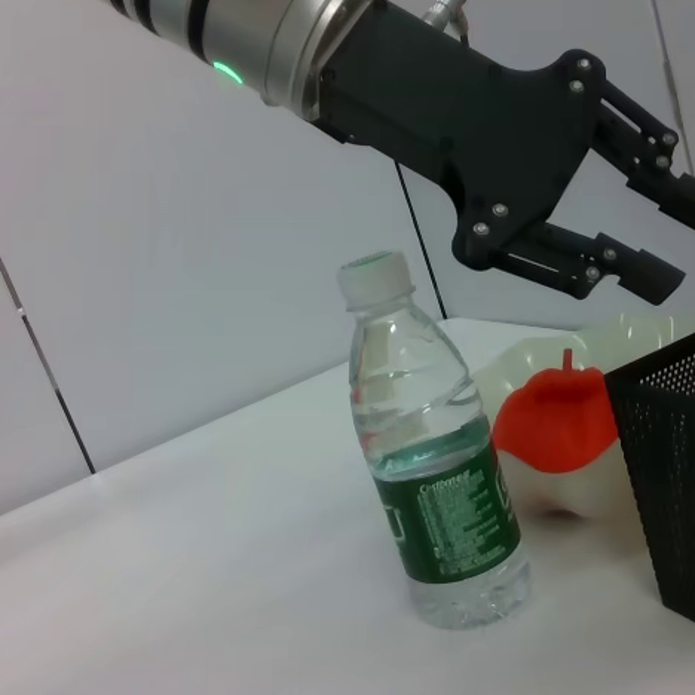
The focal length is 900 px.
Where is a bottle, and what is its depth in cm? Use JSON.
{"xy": [421, 421], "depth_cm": 39.6}
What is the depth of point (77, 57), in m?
0.818
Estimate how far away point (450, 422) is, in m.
0.398
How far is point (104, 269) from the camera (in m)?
0.852
